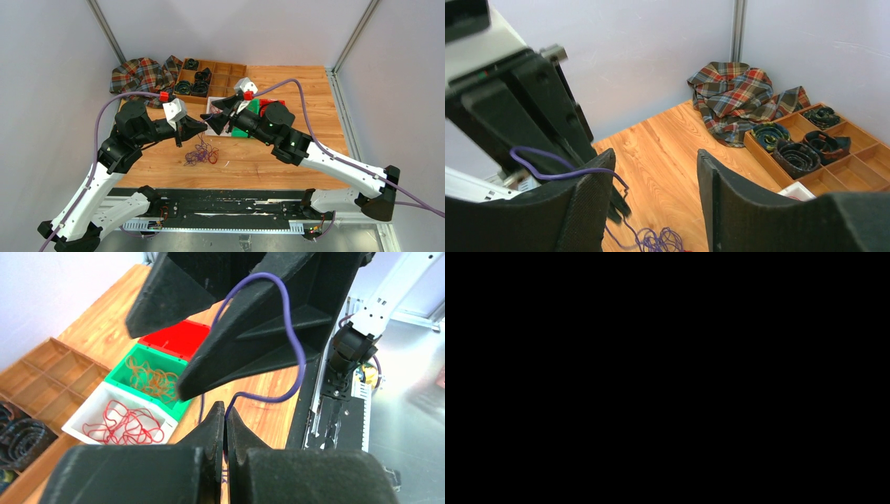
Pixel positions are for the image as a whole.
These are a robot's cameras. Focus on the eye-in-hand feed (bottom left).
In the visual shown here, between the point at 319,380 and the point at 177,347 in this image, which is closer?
the point at 319,380

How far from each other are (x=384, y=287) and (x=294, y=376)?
0.265 metres

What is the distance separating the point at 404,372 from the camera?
591 millimetres

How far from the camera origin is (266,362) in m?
0.116

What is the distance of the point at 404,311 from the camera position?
2.309ft

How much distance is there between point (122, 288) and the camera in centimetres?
78.7

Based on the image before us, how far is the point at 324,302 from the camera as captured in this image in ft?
0.356

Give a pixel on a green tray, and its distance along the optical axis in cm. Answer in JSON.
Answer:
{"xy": [125, 359], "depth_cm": 51.7}

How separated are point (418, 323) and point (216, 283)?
31.96 inches

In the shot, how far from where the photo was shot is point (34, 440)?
0.445 metres

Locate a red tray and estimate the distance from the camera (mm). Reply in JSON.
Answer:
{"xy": [178, 338], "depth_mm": 646}

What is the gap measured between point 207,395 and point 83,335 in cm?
42.9

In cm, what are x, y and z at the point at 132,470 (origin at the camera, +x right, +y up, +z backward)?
(-1.3, -1.3, -3.2)

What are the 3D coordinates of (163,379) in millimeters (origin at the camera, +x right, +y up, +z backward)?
(-157, 3, -564)

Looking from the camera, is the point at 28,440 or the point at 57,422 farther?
the point at 57,422

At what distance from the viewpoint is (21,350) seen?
58.3 centimetres

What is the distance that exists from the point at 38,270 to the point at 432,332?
1103 millimetres

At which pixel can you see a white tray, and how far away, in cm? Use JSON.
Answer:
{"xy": [91, 410], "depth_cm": 47.2}

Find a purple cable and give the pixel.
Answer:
[294,342]

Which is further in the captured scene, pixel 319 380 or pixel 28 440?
pixel 319 380

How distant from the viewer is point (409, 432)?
503 millimetres
